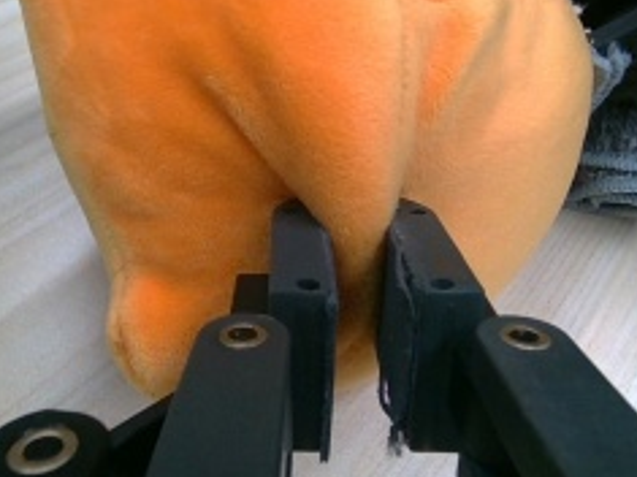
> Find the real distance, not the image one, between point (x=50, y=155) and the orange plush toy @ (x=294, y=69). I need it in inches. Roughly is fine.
5 in
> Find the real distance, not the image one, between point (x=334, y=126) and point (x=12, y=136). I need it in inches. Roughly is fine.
5 in
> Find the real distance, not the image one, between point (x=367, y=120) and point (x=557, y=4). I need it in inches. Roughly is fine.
3 in
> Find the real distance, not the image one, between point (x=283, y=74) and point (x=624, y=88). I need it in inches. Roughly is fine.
5 in
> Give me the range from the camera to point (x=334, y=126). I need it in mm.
86 mm
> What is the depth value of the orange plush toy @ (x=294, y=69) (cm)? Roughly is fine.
10 cm
